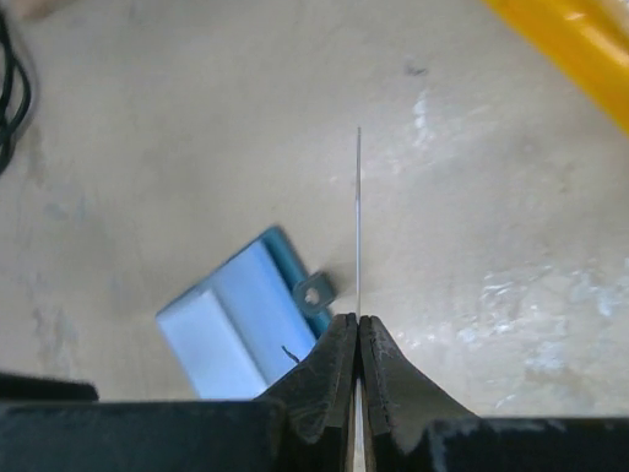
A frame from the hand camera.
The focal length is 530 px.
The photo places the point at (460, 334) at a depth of 12.0 inches.
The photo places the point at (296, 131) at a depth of 13.3 inches.
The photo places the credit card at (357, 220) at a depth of 12.8 inches.
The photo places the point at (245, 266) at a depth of 14.7 inches.
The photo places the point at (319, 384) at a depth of 3.6 inches.
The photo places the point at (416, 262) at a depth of 12.2 inches.
